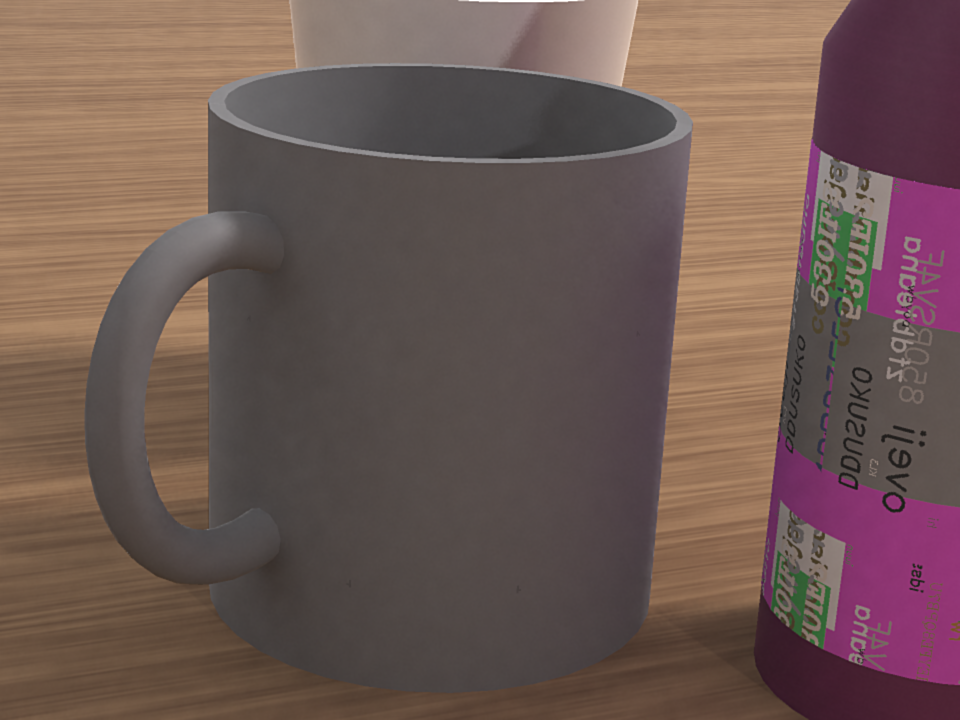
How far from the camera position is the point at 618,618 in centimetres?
33.9

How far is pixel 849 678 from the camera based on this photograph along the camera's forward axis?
1.023 feet

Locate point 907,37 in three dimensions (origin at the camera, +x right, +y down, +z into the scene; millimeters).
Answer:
(68, -51, 281)

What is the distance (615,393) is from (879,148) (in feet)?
0.21

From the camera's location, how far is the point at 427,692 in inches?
12.71

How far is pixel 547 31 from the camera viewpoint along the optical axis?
39.5 centimetres

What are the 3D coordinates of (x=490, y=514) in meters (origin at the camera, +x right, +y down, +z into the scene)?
(0.002, 0.027, 0.312)

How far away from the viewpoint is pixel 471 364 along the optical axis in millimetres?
302

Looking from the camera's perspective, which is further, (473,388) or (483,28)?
(483,28)

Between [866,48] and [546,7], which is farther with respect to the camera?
[546,7]

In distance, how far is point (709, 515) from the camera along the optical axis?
404 millimetres

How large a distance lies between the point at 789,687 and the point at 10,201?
398mm

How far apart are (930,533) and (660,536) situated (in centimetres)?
10.2

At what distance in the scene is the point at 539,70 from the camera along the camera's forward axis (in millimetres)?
399

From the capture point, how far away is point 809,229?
307 millimetres

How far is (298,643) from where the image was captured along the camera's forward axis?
327 millimetres

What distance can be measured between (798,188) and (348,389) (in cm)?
43.7

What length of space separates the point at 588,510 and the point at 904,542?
0.186ft

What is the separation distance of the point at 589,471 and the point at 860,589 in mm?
52

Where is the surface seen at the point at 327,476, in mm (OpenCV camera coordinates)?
(-27, 21, 313)
